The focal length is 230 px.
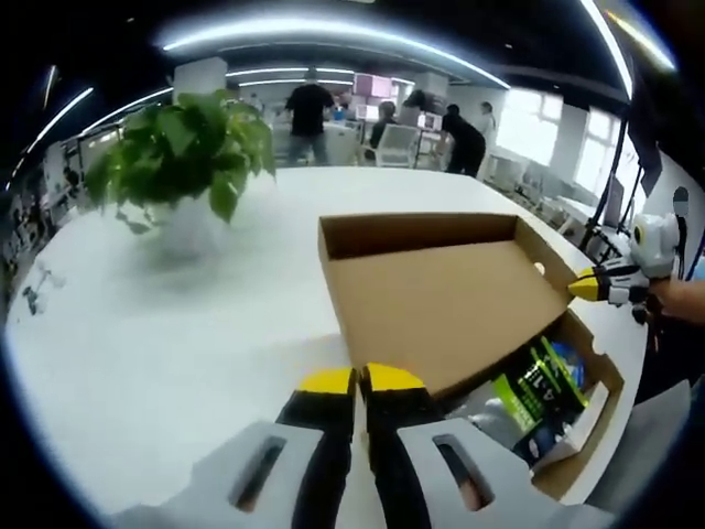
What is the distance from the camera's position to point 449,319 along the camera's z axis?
0.183 metres

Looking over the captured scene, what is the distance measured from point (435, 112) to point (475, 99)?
2676mm

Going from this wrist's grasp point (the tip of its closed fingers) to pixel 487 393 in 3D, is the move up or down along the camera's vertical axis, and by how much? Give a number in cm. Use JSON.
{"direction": "down", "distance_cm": 7.4}

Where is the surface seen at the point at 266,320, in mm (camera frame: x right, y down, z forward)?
(-123, 74, 279)

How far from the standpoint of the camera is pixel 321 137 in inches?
95.41

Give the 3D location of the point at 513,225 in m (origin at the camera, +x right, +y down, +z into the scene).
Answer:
(0.219, -0.054, 0.279)

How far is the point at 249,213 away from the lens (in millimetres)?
511

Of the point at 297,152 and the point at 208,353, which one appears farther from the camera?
the point at 297,152

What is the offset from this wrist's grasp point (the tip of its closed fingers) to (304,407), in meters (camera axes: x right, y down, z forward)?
(-0.019, 0.004, -0.050)

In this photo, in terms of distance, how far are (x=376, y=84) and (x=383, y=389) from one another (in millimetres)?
3571

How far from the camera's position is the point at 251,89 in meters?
3.827

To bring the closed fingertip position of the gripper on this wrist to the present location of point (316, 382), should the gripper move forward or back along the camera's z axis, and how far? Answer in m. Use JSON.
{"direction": "back", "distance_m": 0.032}

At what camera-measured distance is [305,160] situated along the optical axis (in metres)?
2.593

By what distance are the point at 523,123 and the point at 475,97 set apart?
1587 mm

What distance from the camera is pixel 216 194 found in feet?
0.823

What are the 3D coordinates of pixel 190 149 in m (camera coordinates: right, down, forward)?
(-0.233, -0.155, 0.226)

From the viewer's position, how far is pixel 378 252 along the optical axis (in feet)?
0.747

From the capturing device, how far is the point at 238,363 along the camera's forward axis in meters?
0.222

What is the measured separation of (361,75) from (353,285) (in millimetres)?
3426

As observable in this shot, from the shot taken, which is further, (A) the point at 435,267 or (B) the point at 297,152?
(B) the point at 297,152

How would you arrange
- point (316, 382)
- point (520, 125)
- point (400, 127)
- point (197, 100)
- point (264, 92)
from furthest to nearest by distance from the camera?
1. point (264, 92)
2. point (520, 125)
3. point (400, 127)
4. point (197, 100)
5. point (316, 382)

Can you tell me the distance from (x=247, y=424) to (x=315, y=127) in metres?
2.780

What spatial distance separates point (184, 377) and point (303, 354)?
0.504 feet

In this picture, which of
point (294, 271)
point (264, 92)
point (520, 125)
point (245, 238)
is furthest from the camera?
point (264, 92)

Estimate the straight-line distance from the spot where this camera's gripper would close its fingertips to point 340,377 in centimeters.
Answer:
2.7

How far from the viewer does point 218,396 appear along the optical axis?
0.184 meters

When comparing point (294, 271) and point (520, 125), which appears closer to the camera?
point (294, 271)
